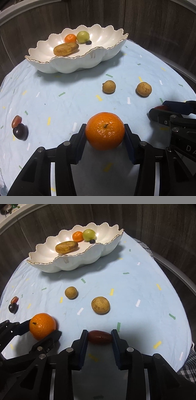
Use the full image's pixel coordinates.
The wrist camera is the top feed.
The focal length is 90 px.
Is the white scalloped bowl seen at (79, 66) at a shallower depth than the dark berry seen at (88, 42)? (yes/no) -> yes
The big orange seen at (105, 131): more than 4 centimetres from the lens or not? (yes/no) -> yes
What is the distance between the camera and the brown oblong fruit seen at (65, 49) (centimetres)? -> roughly 22 centimetres
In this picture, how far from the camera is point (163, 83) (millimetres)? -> roughly 167 millimetres
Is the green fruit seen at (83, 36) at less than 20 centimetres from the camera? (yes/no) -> no
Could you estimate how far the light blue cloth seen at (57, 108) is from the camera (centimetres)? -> roughly 15 centimetres
